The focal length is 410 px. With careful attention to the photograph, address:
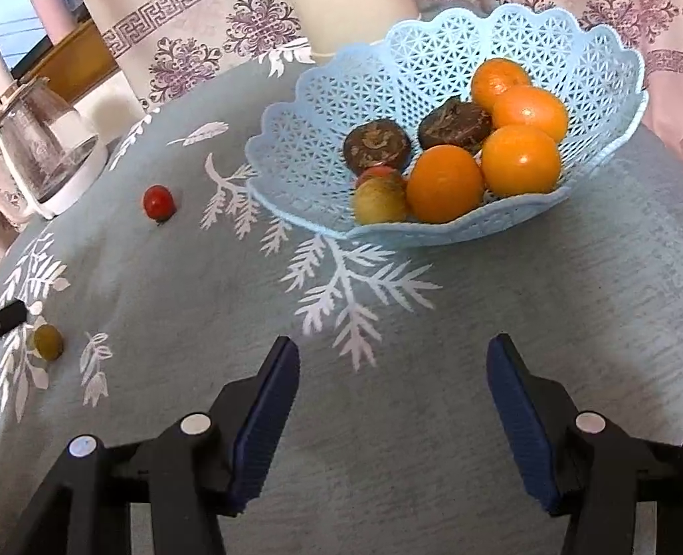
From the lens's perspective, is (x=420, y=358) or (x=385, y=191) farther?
(x=385, y=191)

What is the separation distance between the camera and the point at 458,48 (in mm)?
247

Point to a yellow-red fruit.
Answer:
(380, 199)

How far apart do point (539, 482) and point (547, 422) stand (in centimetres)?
1.3

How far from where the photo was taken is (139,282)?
0.28 m

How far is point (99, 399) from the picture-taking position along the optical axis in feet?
0.71

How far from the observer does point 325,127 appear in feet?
0.84

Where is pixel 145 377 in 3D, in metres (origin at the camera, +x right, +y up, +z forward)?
(-0.114, -0.059, 0.213)

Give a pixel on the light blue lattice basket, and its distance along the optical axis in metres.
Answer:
(331,106), 0.264 metres

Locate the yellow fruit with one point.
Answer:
(47, 342)

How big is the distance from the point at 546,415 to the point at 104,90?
2.728ft

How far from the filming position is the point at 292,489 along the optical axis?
0.457 ft

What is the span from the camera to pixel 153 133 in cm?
50.1

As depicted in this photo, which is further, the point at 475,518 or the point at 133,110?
the point at 133,110

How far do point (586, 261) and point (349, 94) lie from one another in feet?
0.65

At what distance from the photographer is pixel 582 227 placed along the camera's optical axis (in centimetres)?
15.5

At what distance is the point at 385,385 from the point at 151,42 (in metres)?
0.65

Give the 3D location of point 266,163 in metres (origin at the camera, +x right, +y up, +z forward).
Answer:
(-0.042, 0.061, 0.214)

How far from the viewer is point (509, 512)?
0.10 meters

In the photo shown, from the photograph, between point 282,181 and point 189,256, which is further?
point 189,256
